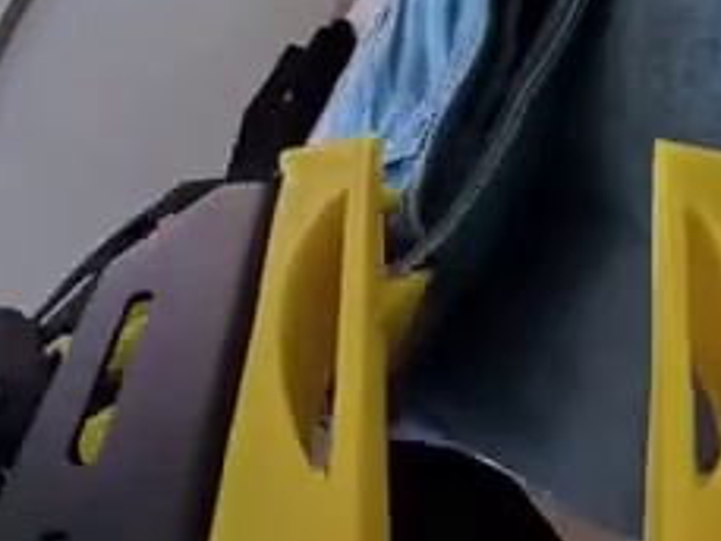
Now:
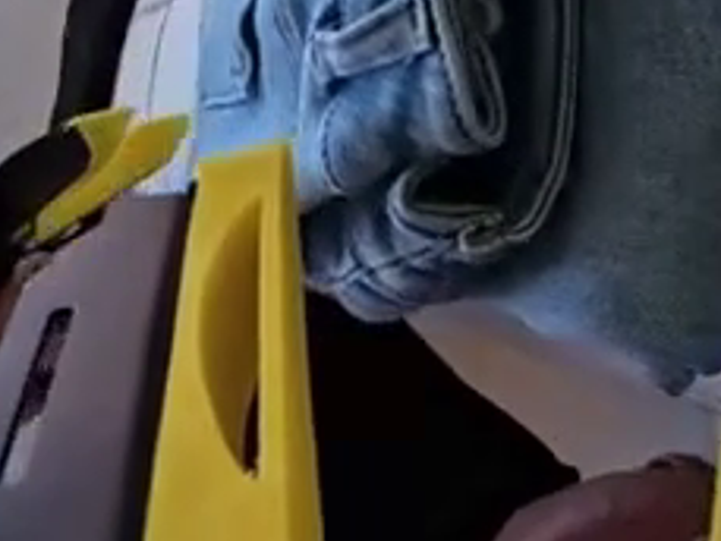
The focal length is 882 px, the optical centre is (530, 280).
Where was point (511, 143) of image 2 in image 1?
moved
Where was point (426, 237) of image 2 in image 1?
moved
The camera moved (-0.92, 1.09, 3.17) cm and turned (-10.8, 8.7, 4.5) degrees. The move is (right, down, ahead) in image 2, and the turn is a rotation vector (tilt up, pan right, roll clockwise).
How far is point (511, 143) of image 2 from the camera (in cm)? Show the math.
Match in image 1: it moved, so can't triangulate
Estimated depth ≈ 16.9 cm
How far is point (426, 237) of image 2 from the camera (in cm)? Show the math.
Match in image 1: it moved, so can't triangulate
Estimated depth ≈ 17.4 cm
